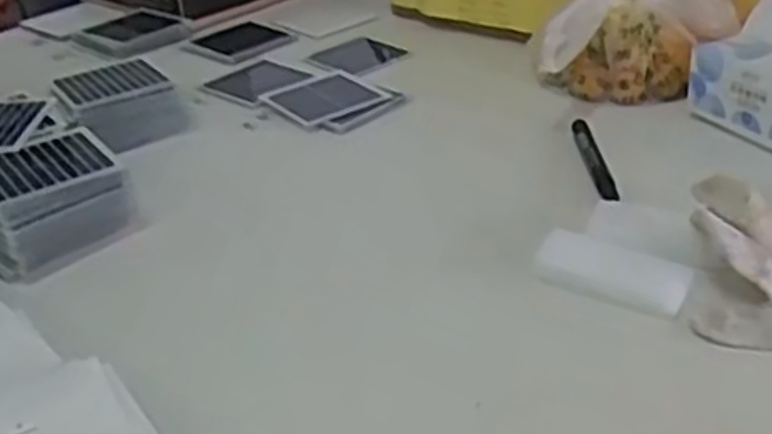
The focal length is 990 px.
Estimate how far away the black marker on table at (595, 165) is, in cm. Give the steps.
Endpoints: (574, 119), (614, 201)
True span ≈ 7.1 cm
Apparent span = √((614 - 574)² + (201 - 119)²) = 91 px
Depth = focal length × true span / apparent span = 990 × 7.1 / 91 = 77.2 cm
